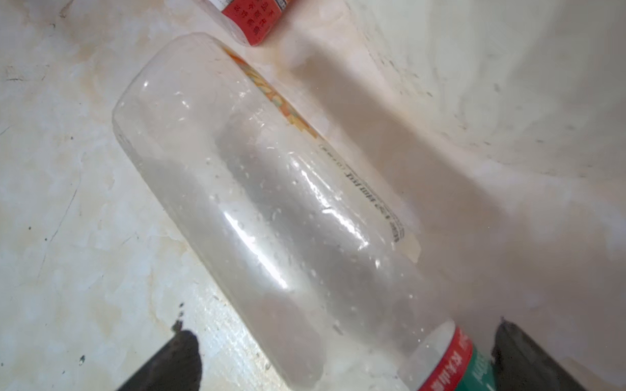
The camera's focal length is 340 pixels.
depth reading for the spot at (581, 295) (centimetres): 13.2
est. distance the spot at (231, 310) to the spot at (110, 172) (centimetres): 11.9
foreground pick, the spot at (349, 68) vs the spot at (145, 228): spot at (349, 68)
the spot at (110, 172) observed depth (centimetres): 23.2
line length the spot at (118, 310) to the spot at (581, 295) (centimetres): 23.1
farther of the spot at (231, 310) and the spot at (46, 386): spot at (46, 386)
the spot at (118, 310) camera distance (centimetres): 21.3
